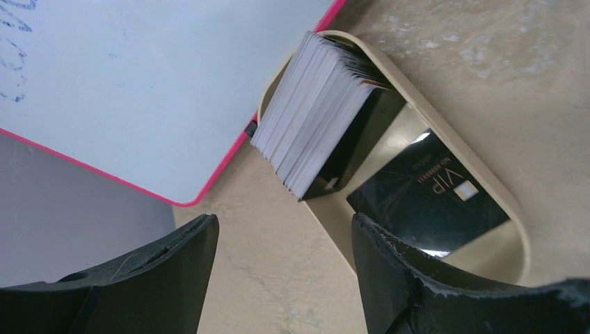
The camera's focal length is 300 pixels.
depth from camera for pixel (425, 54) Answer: about 0.190 meters
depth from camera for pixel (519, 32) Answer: about 0.161 meters
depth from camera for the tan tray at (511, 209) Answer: about 0.158 meters
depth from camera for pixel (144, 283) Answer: about 0.075 meters
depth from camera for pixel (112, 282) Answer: about 0.065 meters
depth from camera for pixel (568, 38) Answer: about 0.151 meters
